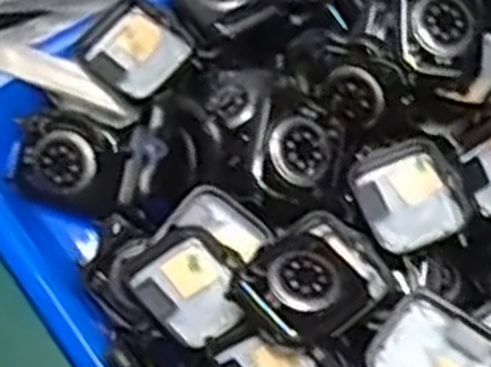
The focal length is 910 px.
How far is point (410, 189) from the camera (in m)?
0.333
